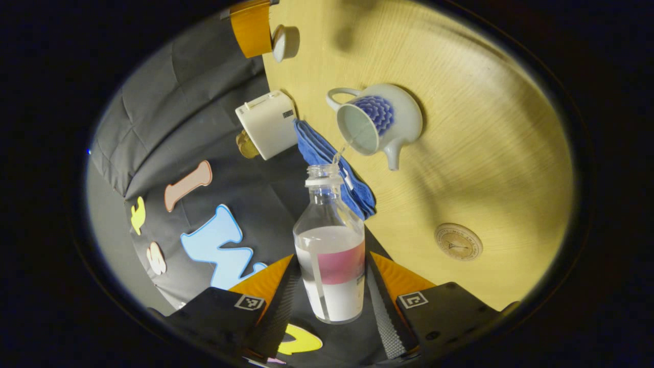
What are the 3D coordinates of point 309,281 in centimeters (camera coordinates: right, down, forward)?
(-1.5, 9.0, 11.4)

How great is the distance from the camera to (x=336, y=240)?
10.9cm

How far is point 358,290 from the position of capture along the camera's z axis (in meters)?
0.121

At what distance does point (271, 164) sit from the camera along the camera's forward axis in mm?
594

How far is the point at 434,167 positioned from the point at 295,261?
0.675 ft

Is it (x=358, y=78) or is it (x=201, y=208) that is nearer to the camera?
(x=358, y=78)

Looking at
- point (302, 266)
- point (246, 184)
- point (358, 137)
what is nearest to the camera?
point (302, 266)

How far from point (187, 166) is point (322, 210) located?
32.99 inches

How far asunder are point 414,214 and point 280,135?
0.484m

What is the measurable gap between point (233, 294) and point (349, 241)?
0.089m

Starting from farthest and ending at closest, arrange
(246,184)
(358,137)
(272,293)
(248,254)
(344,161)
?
(246,184)
(248,254)
(344,161)
(358,137)
(272,293)

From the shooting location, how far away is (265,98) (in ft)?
1.393

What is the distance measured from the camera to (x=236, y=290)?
0.070 metres

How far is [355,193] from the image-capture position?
0.420m

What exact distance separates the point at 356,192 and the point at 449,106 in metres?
0.327

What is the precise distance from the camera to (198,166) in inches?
22.96

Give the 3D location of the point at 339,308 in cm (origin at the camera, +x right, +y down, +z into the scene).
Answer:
(1.2, 13.2, 11.5)

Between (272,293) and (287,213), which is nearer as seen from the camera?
(272,293)

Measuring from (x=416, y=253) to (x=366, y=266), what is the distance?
1.146ft

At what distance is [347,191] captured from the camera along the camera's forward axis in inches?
16.96

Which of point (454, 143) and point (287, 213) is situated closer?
point (454, 143)

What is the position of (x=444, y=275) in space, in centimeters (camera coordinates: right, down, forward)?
(30.9, 26.4, 28.3)

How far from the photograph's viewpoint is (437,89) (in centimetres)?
10.8
